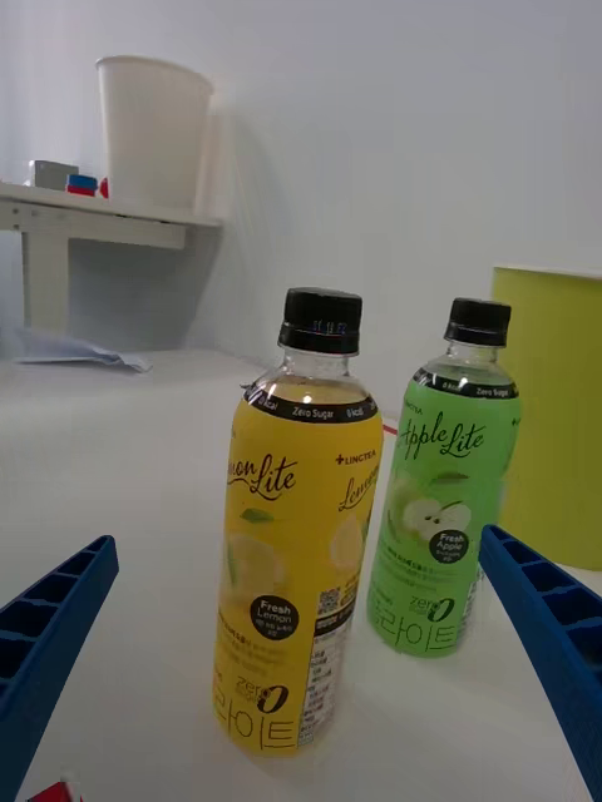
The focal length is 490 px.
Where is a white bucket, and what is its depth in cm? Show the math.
Position in the image: (151, 132)
Opposite edges: (102, 128), (206, 139)
Size in pixels = √((206 - 102)² + (139 - 128)²) = 105 px
Actual size ≈ 18.9 cm
Distance = focal length × actual size / size in pixels = 490 × 18.9 / 105 = 88.2 cm
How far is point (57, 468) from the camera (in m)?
0.466
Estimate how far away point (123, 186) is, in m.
0.916
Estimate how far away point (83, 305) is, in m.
1.369
